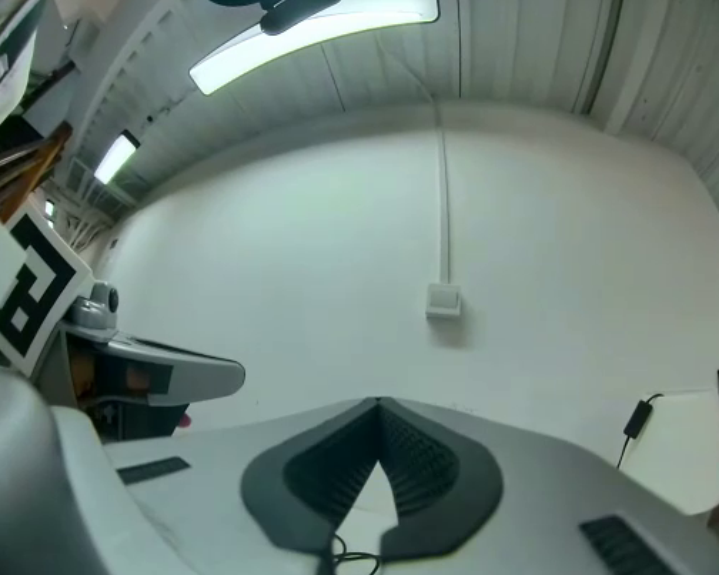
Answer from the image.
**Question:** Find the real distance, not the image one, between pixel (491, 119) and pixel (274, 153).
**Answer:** 121.3 cm

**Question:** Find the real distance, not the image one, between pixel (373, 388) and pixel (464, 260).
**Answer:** 44.2 cm

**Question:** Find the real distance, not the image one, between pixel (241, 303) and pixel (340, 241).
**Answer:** 43.0 cm

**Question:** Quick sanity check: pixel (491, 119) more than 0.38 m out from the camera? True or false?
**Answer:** true

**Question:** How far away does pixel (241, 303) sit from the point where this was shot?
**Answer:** 75.7 cm

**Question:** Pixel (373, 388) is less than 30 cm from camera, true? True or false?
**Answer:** false

